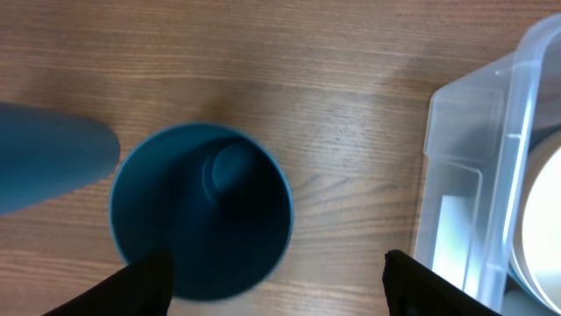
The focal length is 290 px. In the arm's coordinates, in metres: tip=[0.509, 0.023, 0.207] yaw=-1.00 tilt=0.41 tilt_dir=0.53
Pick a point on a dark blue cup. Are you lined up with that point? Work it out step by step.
Dark blue cup: pixel (202, 201)
Where the gripper would land: (277, 181)
Error right in the image ≈ -0.072 m
Error up in the image ≈ -0.016 m
Image right, in the arm's axes = (cos(yaw), sin(yaw)) = (cos(-1.00), sin(-1.00)) = (0.540, -0.841)
Image up, in the arm's axes = (-sin(yaw), cos(yaw)) = (0.841, 0.540)
Move = error right × image right + error up × image up = -0.072 × (0.540, -0.841) + (-0.016) × (0.841, 0.540) = (-0.052, 0.052) m
Target = tip + move = (0.509, 0.023) + (-0.052, 0.052) = (0.457, 0.075) m
Distance to move = √((-0.052)² + 0.052²) = 0.074 m
Lined up (within 0.02 m)? 0.074 ≥ 0.02, so no
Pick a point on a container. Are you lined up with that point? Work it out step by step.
Container: pixel (486, 127)
Where the gripper would land: (277, 181)
Error right in the image ≈ 0.211 m
Error up in the image ≈ 0.058 m
Image right, in the arm's axes = (cos(yaw), sin(yaw)) = (cos(-1.00), sin(-1.00)) = (0.540, -0.841)
Image up, in the arm's axes = (-sin(yaw), cos(yaw)) = (0.841, 0.540)
Move = error right × image right + error up × image up = 0.211 × (0.540, -0.841) + 0.058 × (0.841, 0.540) = (0.163, -0.146) m
Target = tip + move = (0.509, 0.023) + (0.163, -0.146) = (0.672, -0.123) m
Distance to move = √(0.163² + (-0.146)²) = 0.219 m
Lined up (within 0.02 m)? 0.219 ≥ 0.02, so no
